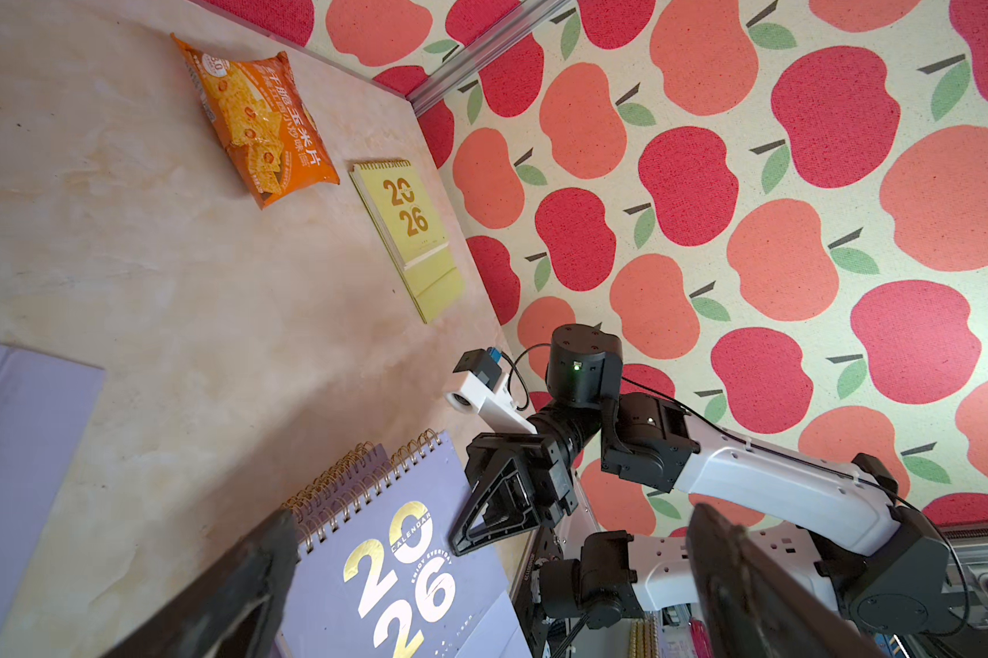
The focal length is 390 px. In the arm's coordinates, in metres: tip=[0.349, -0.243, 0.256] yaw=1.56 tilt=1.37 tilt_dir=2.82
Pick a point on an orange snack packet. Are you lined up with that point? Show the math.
Orange snack packet: pixel (253, 105)
Where the gripper would land if it went straight down: (87, 601)
Offset right in the image ≈ -0.082 m, after correcting for the viewing angle (in raw pixels, the point is right of the landing spot)
Offset up in the image ≈ 0.320 m
Image right, in the arm's axes = (cos(yaw), sin(yaw)) = (cos(1.56), sin(1.56)) = (0.011, 1.000)
Image up, in the arm's axes = (-sin(yaw), cos(yaw)) = (-1.000, 0.011)
Move = offset right * image right + offset up * image up = -0.082 * (0.011, 1.000) + 0.320 * (-1.000, 0.011) = (-0.321, -0.078) m
Goal = tip + move = (0.349, -0.243) + (-0.321, -0.078) = (0.028, -0.321) m
Distance to move = sqrt((-0.321)^2 + (-0.078)^2) = 0.330 m
Lined up (within 0.02 m)? 0.330 >= 0.02, so no
